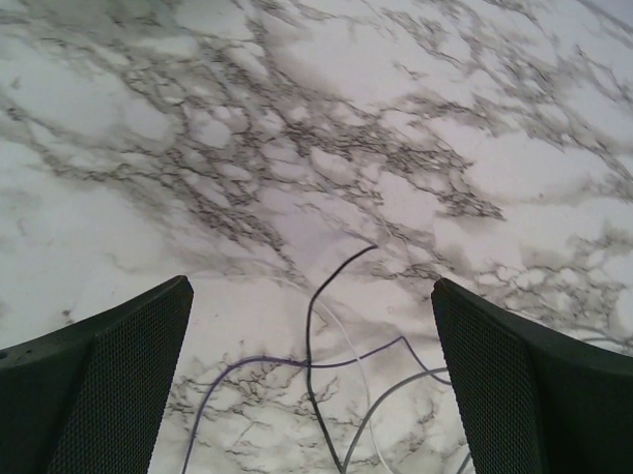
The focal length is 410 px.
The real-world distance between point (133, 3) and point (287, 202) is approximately 179 mm.
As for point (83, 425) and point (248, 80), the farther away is point (248, 80).
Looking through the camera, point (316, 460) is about 254 mm away.
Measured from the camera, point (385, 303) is 297 mm away.
